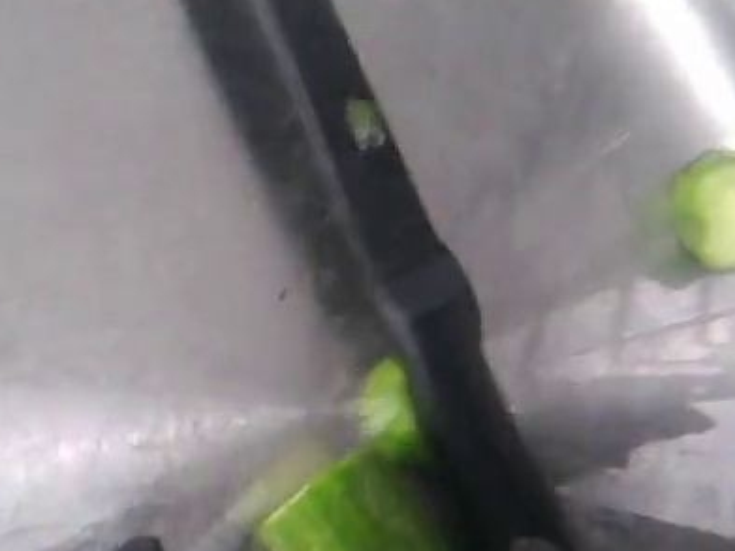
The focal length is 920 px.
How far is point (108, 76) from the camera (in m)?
0.172
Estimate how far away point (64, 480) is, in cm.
15.8
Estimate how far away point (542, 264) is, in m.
0.201
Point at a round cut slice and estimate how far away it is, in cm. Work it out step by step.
Location: (734, 209)
Opposite edges: (734, 151), (734, 271)
Apparent span = 271 − 151 = 120 px
Actual span ≈ 2.8 cm
Depth = focal length × actual span ÷ apparent span = 920 × 2.8 ÷ 120 = 21.5 cm
